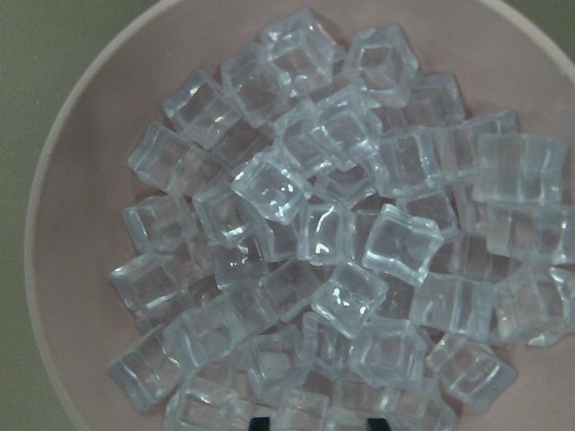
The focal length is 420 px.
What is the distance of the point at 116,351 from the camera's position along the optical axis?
16.7 centimetres

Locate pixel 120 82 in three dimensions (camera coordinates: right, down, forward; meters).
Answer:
(-0.060, -0.049, 0.151)

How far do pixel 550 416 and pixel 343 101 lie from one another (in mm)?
144

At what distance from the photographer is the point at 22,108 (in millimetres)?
248

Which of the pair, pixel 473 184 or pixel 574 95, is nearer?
pixel 574 95

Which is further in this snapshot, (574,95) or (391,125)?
(391,125)

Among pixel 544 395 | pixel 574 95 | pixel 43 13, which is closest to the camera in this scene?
pixel 574 95

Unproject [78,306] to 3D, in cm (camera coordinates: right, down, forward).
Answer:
(-7.9, 3.4, 15.9)

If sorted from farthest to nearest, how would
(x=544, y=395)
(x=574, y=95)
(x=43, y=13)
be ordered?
1. (x=43, y=13)
2. (x=544, y=395)
3. (x=574, y=95)

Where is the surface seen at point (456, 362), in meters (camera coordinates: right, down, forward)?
(0.068, 0.058, 0.169)

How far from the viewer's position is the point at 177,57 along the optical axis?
0.520 ft

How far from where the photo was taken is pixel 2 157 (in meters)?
0.250

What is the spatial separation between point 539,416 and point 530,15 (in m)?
0.192

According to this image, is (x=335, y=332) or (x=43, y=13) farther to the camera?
(x=43, y=13)

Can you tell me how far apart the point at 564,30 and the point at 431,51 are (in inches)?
4.34

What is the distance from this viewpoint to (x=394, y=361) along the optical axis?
17.0cm

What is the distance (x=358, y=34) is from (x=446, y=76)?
38 millimetres

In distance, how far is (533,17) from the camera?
0.215m

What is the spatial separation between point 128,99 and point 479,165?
0.440 feet

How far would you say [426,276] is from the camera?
6.54 inches

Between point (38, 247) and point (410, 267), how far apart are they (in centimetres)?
13.8

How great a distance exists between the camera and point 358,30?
0.525ft

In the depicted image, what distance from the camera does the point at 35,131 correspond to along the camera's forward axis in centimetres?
24.8
